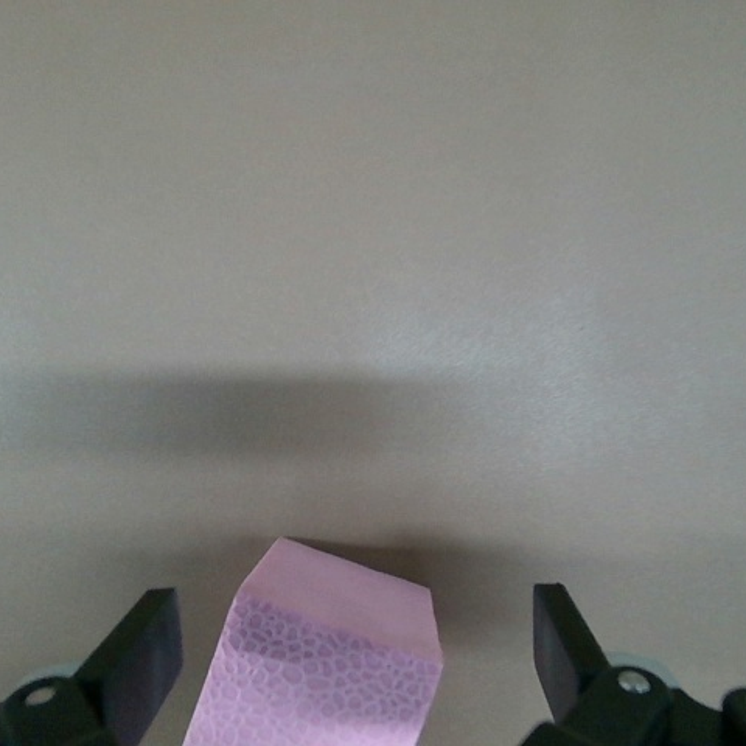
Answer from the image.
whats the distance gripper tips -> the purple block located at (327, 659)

About 1.8 cm straight-line.

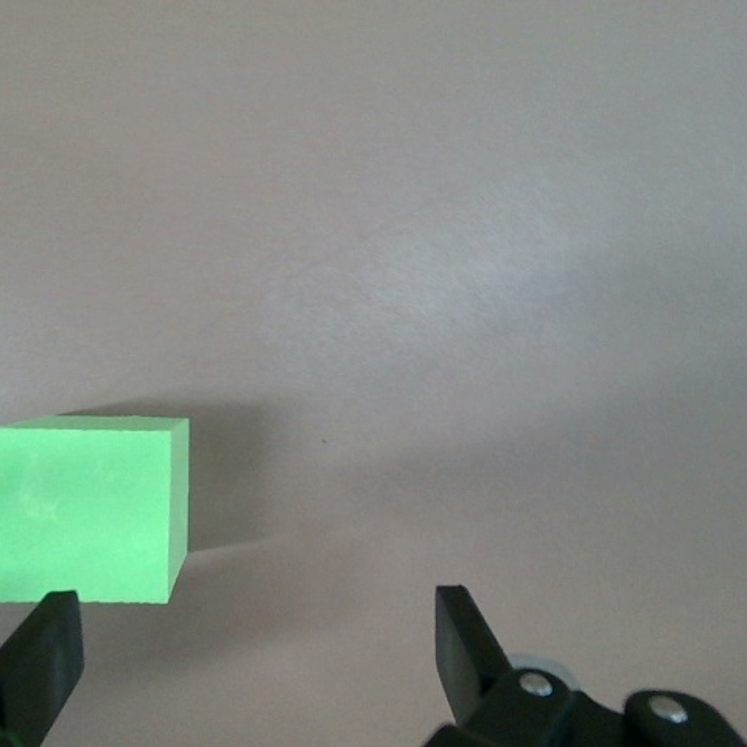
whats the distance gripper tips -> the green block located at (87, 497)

About 7.4 cm straight-line.

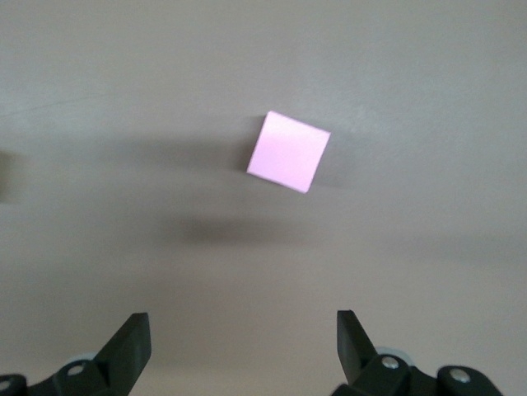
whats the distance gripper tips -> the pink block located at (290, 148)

About 17.8 cm straight-line.

